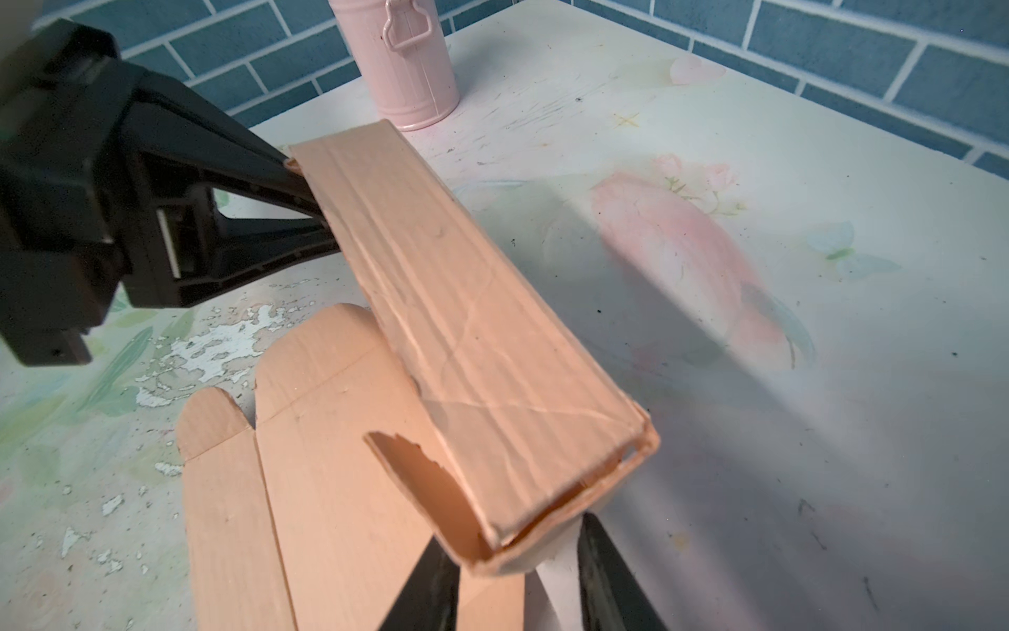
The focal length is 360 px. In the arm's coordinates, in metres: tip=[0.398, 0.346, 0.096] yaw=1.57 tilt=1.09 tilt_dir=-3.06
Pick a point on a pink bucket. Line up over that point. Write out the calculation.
Pink bucket: at (407, 71)
Where the gripper would land: (509, 533)
Offset right in the image ≈ -0.102 m
Offset up in the image ≈ 0.368 m
Image right, in the arm's axes = (cos(yaw), sin(yaw)) = (cos(1.57), sin(1.57)) = (0.001, 1.000)
Image up, in the arm's axes = (-sin(yaw), cos(yaw)) = (-1.000, 0.001)
Move = offset right × image right + offset up × image up = -0.102 × (0.001, 1.000) + 0.368 × (-1.000, 0.001) = (-0.368, -0.102) m
Target = tip + move = (0.398, 0.346) + (-0.368, -0.102) = (0.030, 0.244) m
Length of the move = √((-0.368)² + (-0.102)²) = 0.382 m
Lined up to begin with (within 0.02 m)? 0.382 ≥ 0.02, so no
